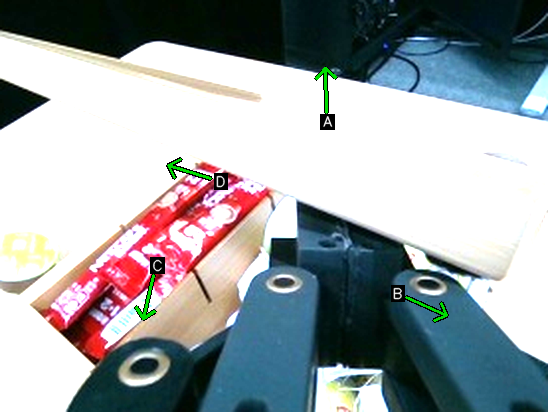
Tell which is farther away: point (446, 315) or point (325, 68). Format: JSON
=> {"estimate": "point (325, 68)"}
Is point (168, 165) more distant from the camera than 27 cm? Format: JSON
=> {"estimate": true}
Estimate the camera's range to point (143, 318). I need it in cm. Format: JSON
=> {"estimate_cm": 23.0}
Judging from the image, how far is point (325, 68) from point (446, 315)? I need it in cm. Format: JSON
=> {"estimate_cm": 166.2}
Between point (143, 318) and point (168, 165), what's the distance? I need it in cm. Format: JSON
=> {"estimate_cm": 24.2}
